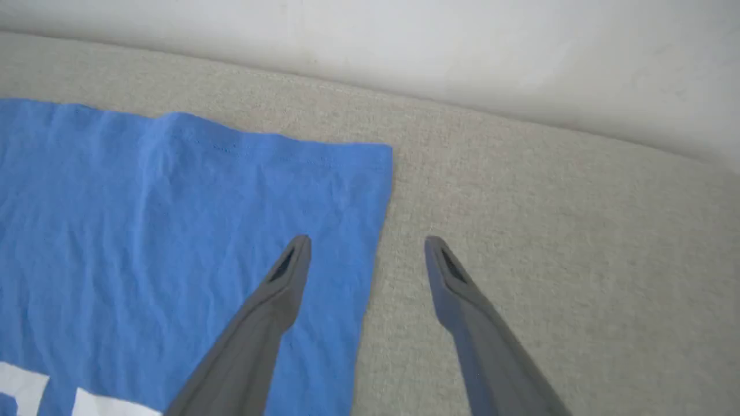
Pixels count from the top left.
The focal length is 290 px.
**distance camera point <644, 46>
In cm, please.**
19 centimetres.

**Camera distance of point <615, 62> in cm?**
21 centimetres.

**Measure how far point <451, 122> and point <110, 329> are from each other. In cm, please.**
27 centimetres.

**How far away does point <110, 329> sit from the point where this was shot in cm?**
17 centimetres.

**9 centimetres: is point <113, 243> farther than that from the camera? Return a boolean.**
True

